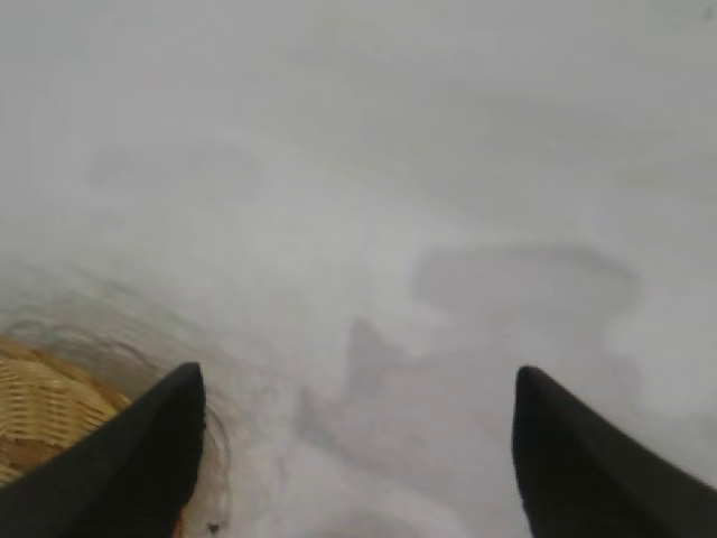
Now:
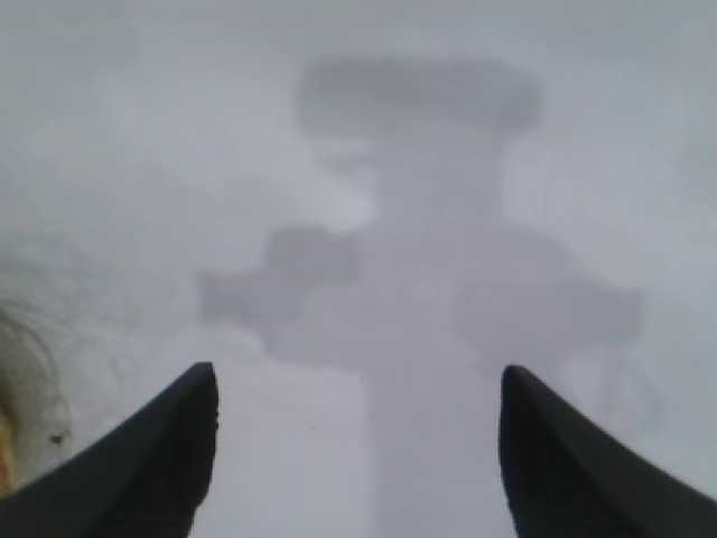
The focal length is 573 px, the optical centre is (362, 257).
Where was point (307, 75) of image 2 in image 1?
[504, 234]
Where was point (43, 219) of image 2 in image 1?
[252, 320]
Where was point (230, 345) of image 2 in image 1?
[390, 467]
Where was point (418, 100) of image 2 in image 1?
[606, 268]
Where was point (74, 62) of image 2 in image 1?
[311, 199]
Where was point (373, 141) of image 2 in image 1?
[558, 298]
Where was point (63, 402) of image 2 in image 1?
[228, 492]
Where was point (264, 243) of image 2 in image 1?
[440, 374]
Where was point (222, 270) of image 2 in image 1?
[396, 392]
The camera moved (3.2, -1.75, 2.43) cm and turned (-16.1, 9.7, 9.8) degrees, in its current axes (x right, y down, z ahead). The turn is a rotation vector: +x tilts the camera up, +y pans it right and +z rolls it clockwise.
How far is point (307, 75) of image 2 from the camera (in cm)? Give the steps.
In image 1: (504, 234)
Lens distortion: small
With the camera's turn undone = (504, 234) rotated by (16.1, -9.7, -9.8) degrees = (389, 53)
Shift in x = 389 - 307 = 82 px
Pixels from centre = 389 - 362 = 27 px
Depth = (focal length × move right - pixels from centre × move ahead) / shift = (573 × 3.2 - 27 × 2.43) / 82 = (1833.6 - 65.61) / 82 = 1767.99 / 82 = 21.6 cm
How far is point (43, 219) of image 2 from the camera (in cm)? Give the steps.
In image 1: (252, 320)
Lens distortion: small
With the camera's turn undone = (252, 320) rotated by (16.1, -9.7, -9.8) degrees = (145, 185)
Shift in x = 145 - 43 = 102 px
Pixels from centre = 145 - 362 = -217 px
Depth = (focal length × move right - pixels from centre × move ahead) / shift = (573 × 3.2 - (-217) × 2.43) / 102 = (1833.6 - (-527.31)) / 102 = 2360.91 / 102 = 23.1 cm
